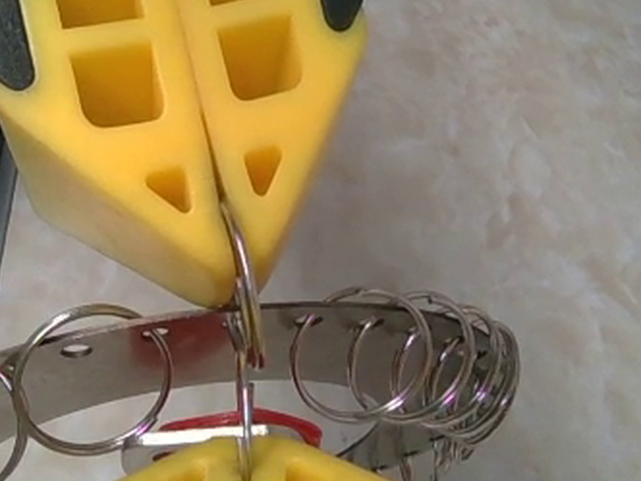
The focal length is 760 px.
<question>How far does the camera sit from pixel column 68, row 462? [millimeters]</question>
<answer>about 336 mm</answer>
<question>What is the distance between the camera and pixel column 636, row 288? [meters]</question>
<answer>about 0.484 m</answer>
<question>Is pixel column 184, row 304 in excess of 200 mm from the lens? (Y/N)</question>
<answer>Y</answer>
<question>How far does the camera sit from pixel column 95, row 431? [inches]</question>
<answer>about 13.5 in</answer>
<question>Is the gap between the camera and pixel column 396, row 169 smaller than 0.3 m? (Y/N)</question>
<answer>N</answer>
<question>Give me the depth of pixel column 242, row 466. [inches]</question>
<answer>about 3.3 in</answer>
